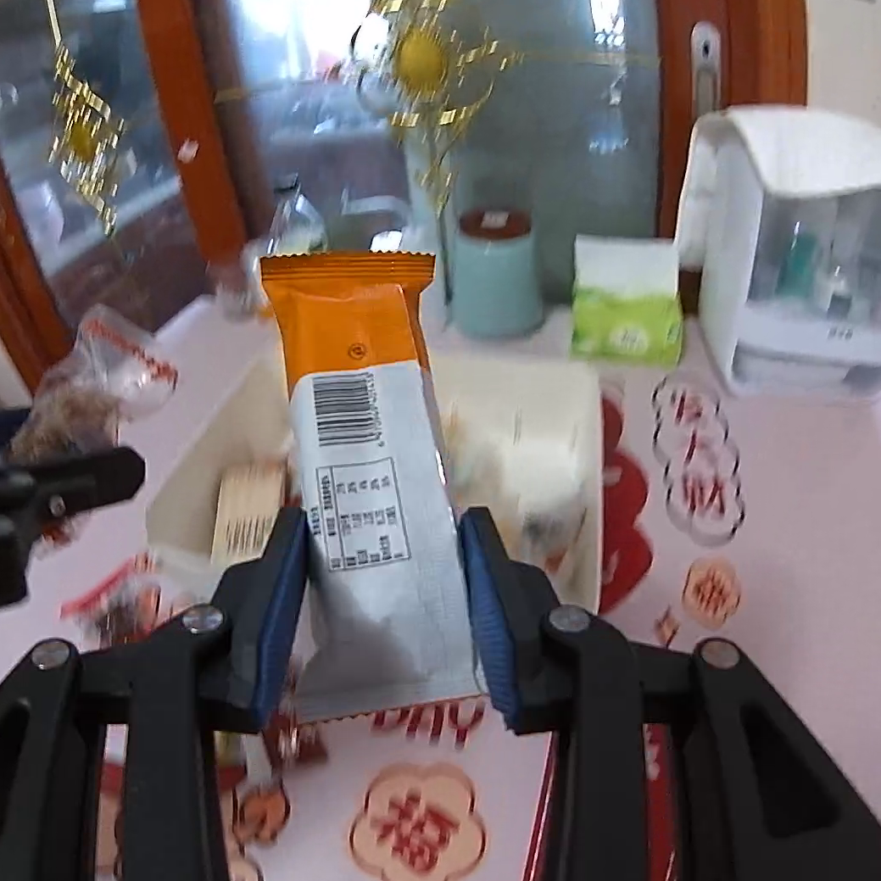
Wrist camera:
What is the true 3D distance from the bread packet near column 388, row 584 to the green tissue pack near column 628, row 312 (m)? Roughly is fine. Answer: 0.50
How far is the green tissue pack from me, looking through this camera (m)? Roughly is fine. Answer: 0.51
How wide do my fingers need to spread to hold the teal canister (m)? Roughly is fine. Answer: 0.10
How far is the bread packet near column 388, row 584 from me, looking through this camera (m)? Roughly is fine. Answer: 0.10
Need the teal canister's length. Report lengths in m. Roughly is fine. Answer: 0.15
